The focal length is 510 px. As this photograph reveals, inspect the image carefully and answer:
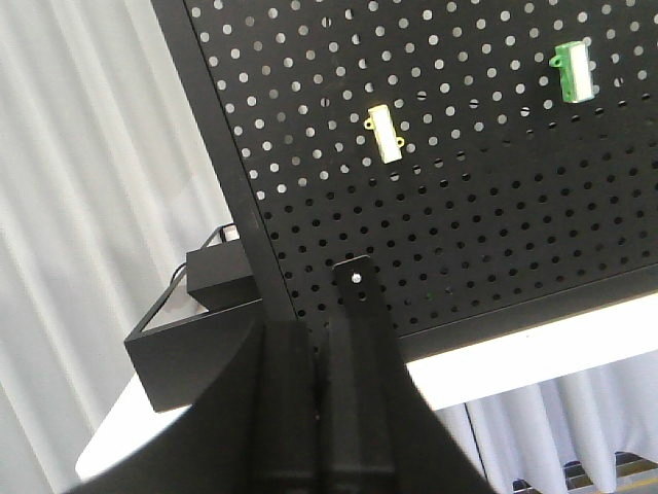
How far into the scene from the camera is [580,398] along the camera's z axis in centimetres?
115.3

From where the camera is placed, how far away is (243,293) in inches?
16.94

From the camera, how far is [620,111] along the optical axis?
0.35 metres

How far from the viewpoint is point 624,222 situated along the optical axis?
1.212ft

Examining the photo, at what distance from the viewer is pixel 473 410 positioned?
1.15m

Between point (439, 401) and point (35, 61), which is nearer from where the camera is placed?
point (439, 401)

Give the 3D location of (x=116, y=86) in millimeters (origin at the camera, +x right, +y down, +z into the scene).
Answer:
(-422, -290, 1071)

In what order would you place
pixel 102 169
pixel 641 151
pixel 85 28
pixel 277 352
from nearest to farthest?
pixel 277 352
pixel 641 151
pixel 85 28
pixel 102 169

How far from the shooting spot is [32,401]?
3.981 feet

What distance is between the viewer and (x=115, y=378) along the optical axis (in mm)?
1202

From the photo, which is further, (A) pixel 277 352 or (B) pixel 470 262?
(B) pixel 470 262

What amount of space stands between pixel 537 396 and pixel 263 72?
1091mm

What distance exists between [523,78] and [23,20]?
3.492ft

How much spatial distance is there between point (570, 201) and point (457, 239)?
83 millimetres

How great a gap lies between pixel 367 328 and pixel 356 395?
23mm

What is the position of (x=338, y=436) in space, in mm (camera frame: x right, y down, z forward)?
(3, 31, 75)

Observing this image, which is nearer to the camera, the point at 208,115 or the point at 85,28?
the point at 208,115

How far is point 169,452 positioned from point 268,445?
0.57 inches

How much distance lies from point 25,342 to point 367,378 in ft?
4.32

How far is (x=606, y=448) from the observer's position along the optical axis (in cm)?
118.6

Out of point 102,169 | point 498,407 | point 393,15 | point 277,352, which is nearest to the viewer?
point 277,352

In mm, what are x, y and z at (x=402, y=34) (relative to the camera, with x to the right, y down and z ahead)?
(55, -126, 337)

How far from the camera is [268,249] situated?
37.3 cm
